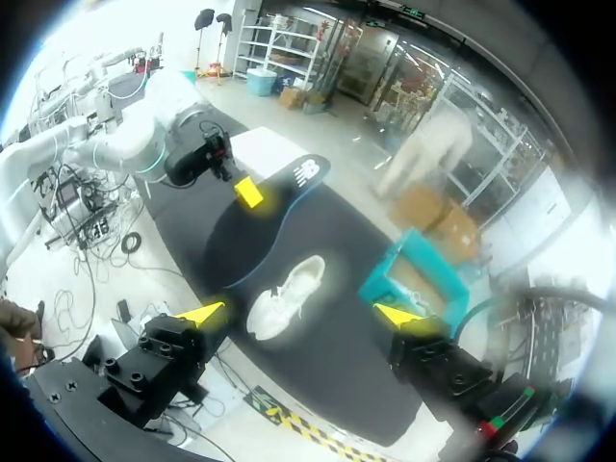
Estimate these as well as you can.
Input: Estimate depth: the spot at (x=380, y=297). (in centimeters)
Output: 59 cm.
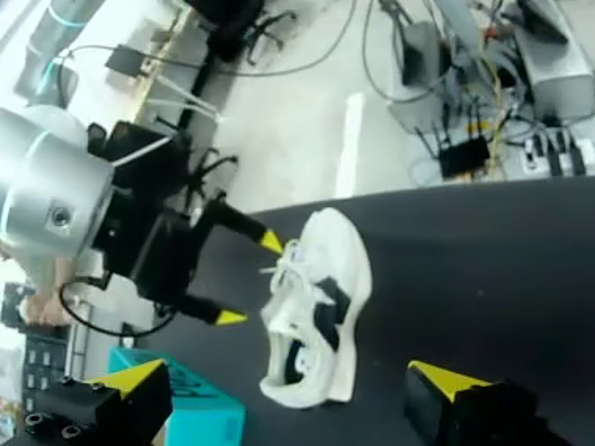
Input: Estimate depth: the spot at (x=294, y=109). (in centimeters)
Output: 215 cm.
